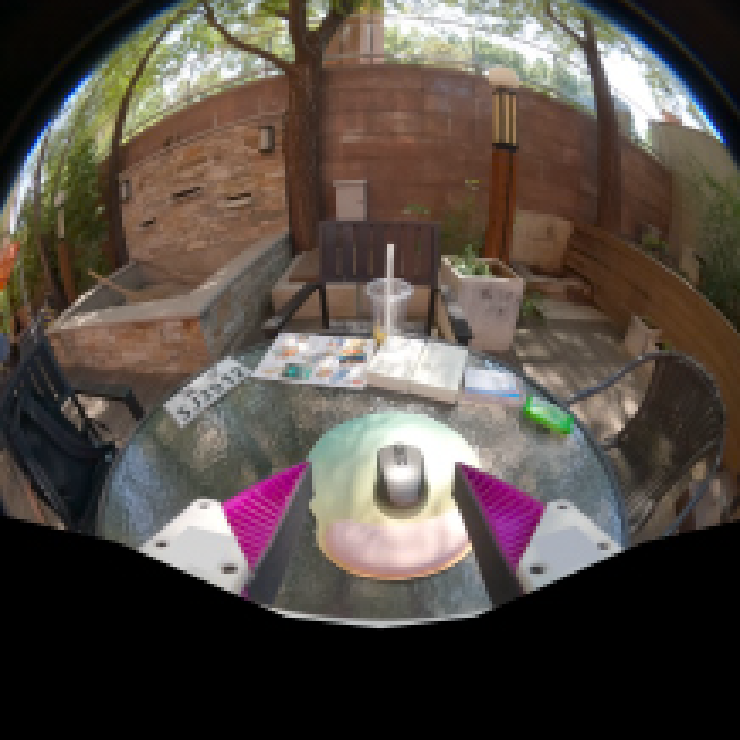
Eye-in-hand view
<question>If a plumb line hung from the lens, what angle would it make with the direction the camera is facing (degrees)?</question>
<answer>52</answer>
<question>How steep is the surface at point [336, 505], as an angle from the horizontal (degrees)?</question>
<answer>2</answer>
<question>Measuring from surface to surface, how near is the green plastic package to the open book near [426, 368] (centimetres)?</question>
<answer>11</answer>
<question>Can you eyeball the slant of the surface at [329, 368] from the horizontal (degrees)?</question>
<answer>1</answer>
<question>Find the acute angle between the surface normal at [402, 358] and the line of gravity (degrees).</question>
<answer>1</answer>
